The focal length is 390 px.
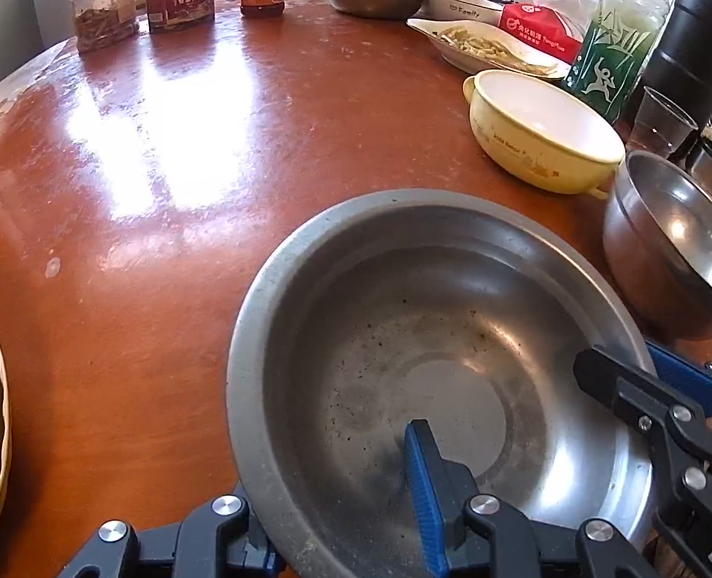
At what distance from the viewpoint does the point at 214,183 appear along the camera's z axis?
0.20 meters

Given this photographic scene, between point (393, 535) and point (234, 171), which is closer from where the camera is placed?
point (393, 535)

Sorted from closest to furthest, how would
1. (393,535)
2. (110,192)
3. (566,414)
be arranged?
1. (393,535)
2. (566,414)
3. (110,192)

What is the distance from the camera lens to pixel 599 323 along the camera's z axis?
13.0 cm

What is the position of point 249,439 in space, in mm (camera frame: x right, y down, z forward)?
(-24, 34, 80)

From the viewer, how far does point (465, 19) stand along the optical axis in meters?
0.40

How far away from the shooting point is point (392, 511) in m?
0.11

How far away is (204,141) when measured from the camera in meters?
0.23

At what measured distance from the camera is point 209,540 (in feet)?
0.20

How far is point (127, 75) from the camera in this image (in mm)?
301

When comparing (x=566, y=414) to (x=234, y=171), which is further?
(x=234, y=171)

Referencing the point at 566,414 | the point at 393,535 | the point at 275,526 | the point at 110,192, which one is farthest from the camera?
the point at 110,192

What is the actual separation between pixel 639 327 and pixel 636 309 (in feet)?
0.04

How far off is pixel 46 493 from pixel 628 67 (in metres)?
0.50

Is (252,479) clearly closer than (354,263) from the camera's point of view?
Yes

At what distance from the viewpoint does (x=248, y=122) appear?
0.24 metres

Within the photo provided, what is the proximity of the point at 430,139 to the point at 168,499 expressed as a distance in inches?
9.98

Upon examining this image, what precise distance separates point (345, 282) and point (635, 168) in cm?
18.0

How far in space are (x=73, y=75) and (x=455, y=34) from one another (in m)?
0.47

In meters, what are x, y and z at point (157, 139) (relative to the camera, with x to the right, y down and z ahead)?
(-0.135, -0.106, 0.227)

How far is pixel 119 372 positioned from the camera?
133mm

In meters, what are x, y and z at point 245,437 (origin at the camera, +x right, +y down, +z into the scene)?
(-0.025, 0.033, 0.080)
